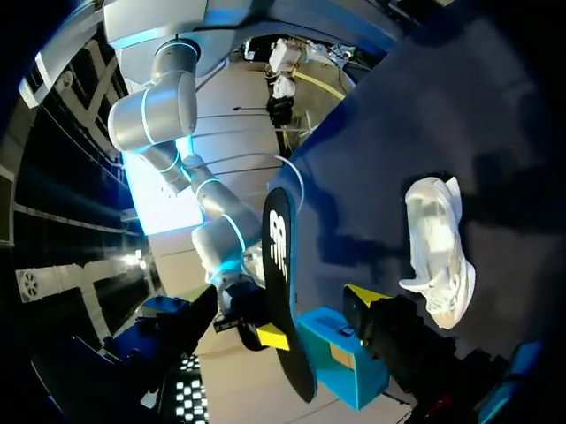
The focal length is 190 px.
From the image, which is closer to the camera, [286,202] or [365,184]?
[286,202]

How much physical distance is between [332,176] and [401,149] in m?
0.250

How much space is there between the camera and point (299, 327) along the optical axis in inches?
26.34

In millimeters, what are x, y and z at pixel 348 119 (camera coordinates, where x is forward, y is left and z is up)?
(425, -180, 257)

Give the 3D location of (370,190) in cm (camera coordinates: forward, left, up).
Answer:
(41.9, -22.0, 6.4)

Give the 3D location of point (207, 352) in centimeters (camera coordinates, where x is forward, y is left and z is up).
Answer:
(204.0, 107.6, -199.5)

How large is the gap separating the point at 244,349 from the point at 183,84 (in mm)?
2950

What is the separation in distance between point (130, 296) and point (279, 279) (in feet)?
24.026

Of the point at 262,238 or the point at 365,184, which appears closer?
the point at 262,238

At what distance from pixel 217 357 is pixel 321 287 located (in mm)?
2462

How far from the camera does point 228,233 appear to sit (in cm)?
41.4

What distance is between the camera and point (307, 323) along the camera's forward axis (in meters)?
0.592

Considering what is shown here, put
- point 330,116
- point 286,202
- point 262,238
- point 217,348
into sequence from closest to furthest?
point 286,202 < point 262,238 < point 330,116 < point 217,348

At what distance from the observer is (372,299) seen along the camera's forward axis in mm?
73

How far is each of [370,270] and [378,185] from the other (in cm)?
23.1

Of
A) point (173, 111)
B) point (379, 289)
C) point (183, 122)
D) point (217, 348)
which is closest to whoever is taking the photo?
point (173, 111)

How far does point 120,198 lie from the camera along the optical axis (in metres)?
4.330

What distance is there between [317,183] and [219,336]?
2516mm

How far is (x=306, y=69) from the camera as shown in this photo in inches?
62.83

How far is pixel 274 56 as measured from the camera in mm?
1685

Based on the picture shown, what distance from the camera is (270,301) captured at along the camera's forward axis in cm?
18.2

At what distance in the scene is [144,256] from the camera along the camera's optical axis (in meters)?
4.798

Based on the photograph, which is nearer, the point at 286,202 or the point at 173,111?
the point at 286,202
